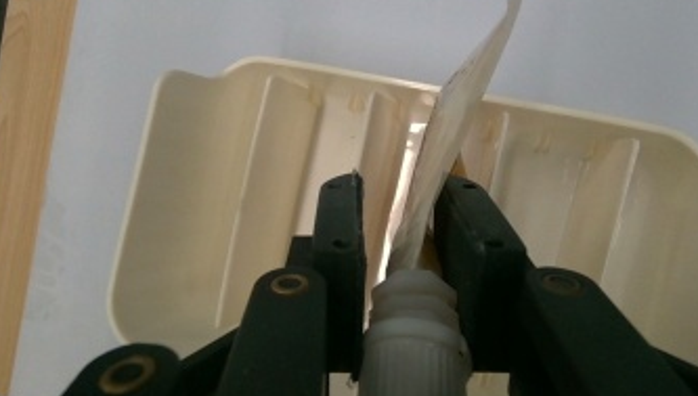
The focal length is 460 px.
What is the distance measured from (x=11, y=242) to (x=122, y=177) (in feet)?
0.42

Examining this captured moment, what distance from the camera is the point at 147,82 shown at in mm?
296

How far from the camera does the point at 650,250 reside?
0.21m

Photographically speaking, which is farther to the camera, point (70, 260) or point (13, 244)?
point (13, 244)

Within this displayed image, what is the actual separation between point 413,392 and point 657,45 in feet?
0.77

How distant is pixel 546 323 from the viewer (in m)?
0.06

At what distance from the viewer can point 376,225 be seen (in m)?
0.23

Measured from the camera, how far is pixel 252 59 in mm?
221

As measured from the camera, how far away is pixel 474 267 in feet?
0.26

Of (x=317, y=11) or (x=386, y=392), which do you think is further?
(x=317, y=11)

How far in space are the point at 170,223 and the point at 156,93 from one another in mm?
61

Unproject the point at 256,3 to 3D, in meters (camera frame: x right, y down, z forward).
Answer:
(-0.056, -0.119, 0.275)

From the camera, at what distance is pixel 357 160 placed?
0.652 feet

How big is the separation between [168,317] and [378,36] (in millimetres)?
185

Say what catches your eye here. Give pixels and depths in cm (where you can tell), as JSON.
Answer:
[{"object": "small squeeze pouch", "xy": [449, 133]}, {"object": "ribbed white spout", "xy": [411, 353], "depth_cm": 7.5}]

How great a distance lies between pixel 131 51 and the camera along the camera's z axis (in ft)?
0.98

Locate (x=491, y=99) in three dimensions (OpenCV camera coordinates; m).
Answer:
(0.062, -0.043, 0.197)
